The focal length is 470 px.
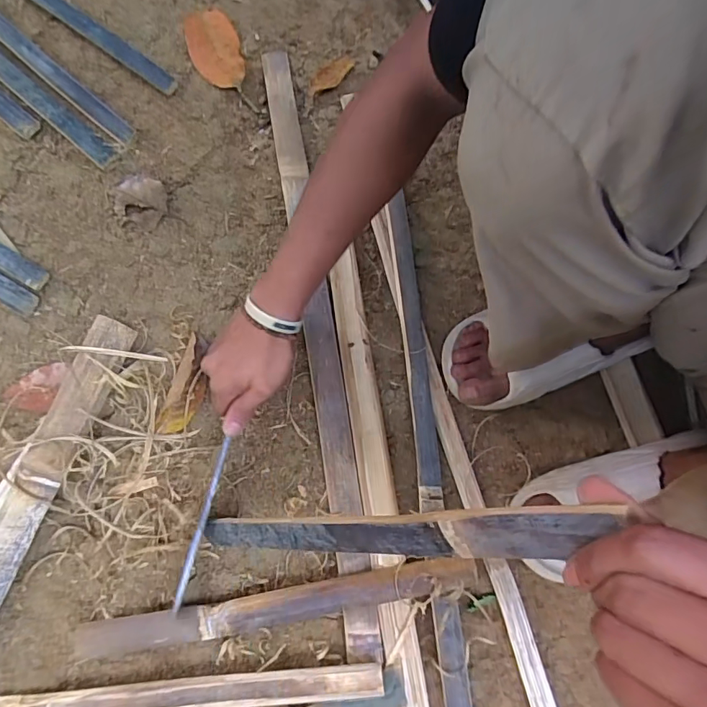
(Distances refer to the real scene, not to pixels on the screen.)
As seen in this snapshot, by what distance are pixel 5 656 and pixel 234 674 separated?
0.759 feet

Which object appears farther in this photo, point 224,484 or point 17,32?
point 17,32

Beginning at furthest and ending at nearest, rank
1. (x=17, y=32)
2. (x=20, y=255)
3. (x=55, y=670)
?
(x=17, y=32) → (x=20, y=255) → (x=55, y=670)

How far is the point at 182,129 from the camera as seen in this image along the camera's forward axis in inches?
23.65

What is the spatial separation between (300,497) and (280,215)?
33.9 centimetres

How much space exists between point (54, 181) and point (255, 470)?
0.453 meters

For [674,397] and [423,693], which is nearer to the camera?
[423,693]

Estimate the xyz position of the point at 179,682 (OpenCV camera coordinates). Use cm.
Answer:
(-16.8, 31.5, 42.0)

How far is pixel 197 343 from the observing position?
512mm

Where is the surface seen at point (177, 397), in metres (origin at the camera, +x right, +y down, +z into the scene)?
(-0.193, 0.049, 0.490)

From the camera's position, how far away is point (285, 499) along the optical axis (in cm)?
49.0

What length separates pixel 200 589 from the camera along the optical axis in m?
0.457

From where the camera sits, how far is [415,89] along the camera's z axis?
0.346m

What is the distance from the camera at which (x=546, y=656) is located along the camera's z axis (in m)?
0.483

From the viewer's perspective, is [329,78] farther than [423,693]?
Yes

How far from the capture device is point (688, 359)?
17.36 inches

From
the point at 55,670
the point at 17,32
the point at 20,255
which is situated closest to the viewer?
the point at 55,670

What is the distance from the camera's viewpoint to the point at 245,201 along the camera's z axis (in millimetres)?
584

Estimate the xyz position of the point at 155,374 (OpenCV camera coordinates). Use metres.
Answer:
(-0.226, 0.024, 0.511)

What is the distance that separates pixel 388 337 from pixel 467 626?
31.8 cm

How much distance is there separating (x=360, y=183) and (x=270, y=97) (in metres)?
0.311

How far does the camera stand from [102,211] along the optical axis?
568mm

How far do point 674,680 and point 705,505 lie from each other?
0.952 ft
